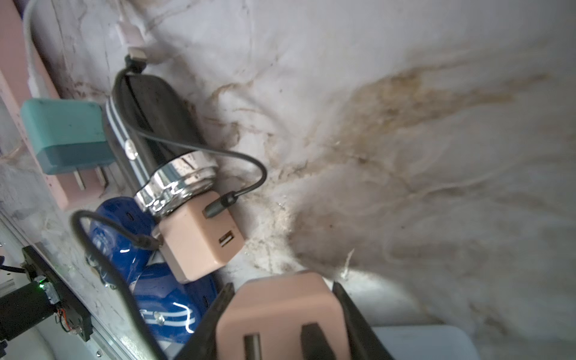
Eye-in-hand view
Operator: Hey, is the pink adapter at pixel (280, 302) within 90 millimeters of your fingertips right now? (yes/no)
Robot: Yes.
